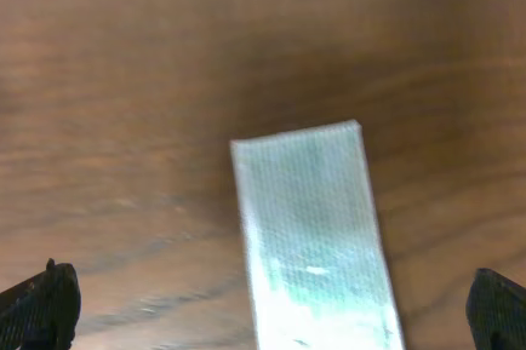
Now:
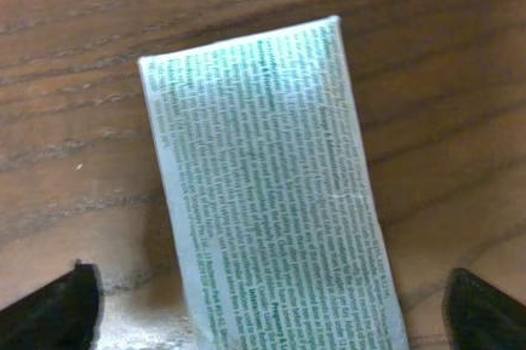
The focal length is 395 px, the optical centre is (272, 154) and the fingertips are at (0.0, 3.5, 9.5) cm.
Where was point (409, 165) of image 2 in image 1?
[406, 219]
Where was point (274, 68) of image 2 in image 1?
[315, 151]
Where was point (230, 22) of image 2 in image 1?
[286, 118]
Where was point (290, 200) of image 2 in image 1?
[324, 236]
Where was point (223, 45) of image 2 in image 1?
[284, 136]
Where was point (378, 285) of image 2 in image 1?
[380, 293]
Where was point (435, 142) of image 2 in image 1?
[425, 204]
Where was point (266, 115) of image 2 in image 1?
[308, 182]
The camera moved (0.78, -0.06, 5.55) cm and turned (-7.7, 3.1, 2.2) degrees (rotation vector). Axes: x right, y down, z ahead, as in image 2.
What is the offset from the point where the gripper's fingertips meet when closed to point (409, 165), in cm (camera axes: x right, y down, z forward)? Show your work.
In image 1: (406, 219)
Lens distortion: small
Without the rotation = (406, 219) rotated by (7.7, -3.1, -2.2) degrees = (382, 160)
Disparity in x = 382 - 409 = -27 px
Pixels from centre = 382 - 272 = 110 px
Depth = (focal length * move right - pixels from centre * move ahead) / disparity = (395 * 0.78 - 110 * 5.55) / (-27) = (308.1 - 610.5) / (-27) = -302.4 / (-27) = 11.2 cm
Right of the camera = (x - centre x) * depth / focal length = (409 - 272) * 11.2 / 395 = 3.9 cm
Down from the camera = (y - centre y) * depth / focal length = (165 - 154) * 11.2 / 395 = 0.3 cm
From the fingertips = (right, down, depth) - fingertips = (3.9, 0.3, 11.2) - (0.0, 3.5, 9.5) = (3.9, -3.2, 1.7) cm
Between the fingers? no
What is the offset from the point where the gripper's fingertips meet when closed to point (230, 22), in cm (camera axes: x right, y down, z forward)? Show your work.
In image 1: (286, 118)
Lens distortion: small
Without the rotation = (286, 118) rotated by (7.7, -3.1, -2.2) degrees = (262, 63)
Disparity in y = 63 - 22 = 41 px
Pixels from centre = 63 - 154 = -91 px
Depth = (focal length * move down - pixels from centre * move ahead) / disparity = (395 * (-0.06) - (-91) * 5.55) / 41 = (-23.7 - (-505.05)) / 41 = 481.35 / 41 = 11.7 cm
Right of the camera = (x - centre x) * depth / focal length = (230 - 272) * 11.7 / 395 = -1.2 cm
Down from the camera = (y - centre y) * depth / focal length = (22 - 154) * 11.7 / 395 = -3.9 cm
From the fingertips = (right, down, depth) - fingertips = (-1.2, -3.9, 11.7) - (0.0, 3.5, 9.5) = (-1.2, -7.4, 2.2) cm
Between the fingers? no
